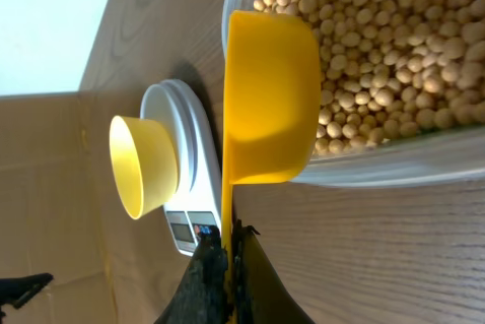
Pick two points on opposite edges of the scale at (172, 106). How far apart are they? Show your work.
Actual size ≈ 17.9 cm
Edges: (165, 80), (202, 232)
Size in pixels = √((202 - 165)² + (232 - 80)²) = 156 px
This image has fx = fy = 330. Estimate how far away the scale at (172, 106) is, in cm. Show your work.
Distance = focal length · actual size / size in pixels = 330 · 17.9 / 156 = 37.9 cm
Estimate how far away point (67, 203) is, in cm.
105.0
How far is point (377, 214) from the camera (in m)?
0.20
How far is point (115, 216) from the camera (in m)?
0.88
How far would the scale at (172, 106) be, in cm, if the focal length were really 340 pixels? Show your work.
Distance = focal length · actual size / size in pixels = 340 · 17.9 / 156 = 39.0 cm
